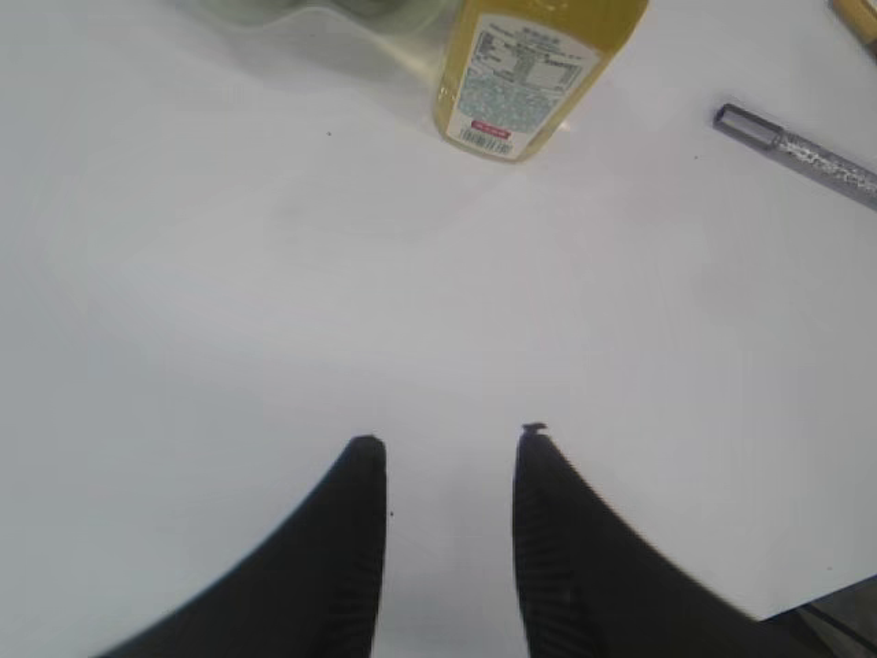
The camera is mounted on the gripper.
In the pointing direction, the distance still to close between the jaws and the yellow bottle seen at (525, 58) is 151mm.
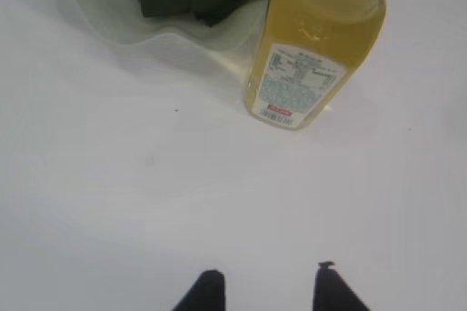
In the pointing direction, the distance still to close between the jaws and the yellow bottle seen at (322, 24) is 131mm.
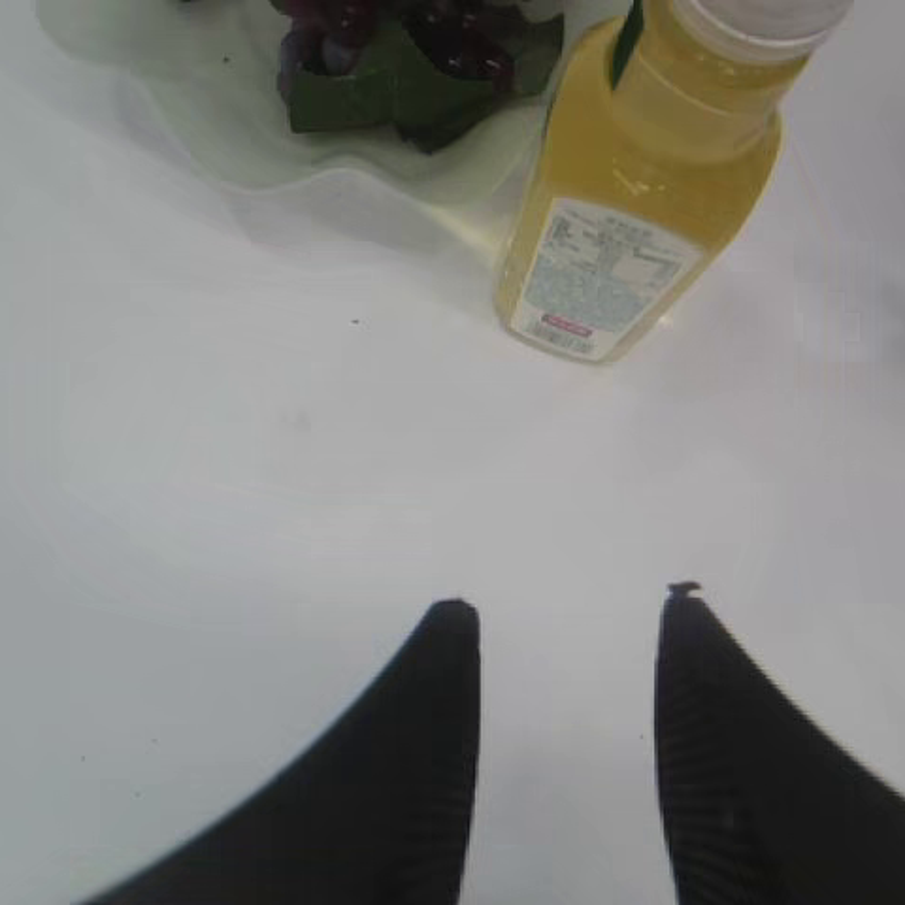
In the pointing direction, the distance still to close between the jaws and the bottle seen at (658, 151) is 131mm.
